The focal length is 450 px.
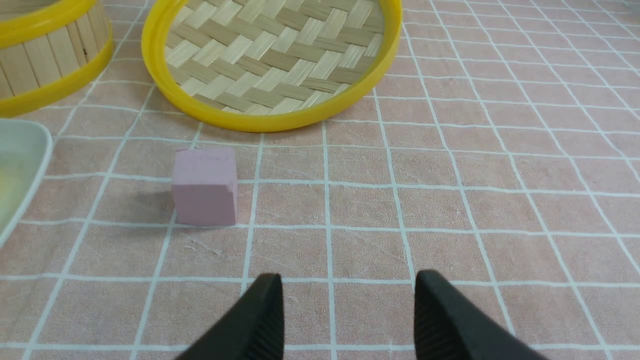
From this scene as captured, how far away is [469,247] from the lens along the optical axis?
28.3 cm

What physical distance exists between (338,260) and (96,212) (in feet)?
0.505

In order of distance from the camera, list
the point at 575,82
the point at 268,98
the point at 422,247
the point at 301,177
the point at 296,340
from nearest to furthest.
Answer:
1. the point at 296,340
2. the point at 422,247
3. the point at 301,177
4. the point at 268,98
5. the point at 575,82

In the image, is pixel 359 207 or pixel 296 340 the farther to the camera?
pixel 359 207

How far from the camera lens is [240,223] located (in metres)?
0.287

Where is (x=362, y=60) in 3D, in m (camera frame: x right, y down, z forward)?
(0.027, -0.104, 0.369)

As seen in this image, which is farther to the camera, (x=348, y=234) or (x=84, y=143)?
(x=84, y=143)

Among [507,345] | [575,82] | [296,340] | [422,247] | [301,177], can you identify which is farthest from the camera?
[575,82]

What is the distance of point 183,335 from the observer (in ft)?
0.751

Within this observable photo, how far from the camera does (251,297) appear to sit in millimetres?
100

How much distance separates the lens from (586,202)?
1.049 feet

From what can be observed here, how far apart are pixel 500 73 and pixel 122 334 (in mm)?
398

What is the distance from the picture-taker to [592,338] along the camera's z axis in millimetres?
241

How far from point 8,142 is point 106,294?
146 millimetres

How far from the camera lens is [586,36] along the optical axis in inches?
20.70

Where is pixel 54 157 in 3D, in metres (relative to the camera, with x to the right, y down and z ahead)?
(-0.193, -0.022, 0.320)

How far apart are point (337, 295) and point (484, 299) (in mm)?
83

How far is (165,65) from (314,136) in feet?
0.516

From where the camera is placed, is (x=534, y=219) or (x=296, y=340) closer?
(x=296, y=340)

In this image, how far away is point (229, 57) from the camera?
1.356ft

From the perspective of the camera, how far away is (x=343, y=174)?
0.327 m

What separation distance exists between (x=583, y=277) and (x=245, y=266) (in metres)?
0.200

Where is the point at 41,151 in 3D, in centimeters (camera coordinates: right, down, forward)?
(-18.3, -2.3, 29.0)
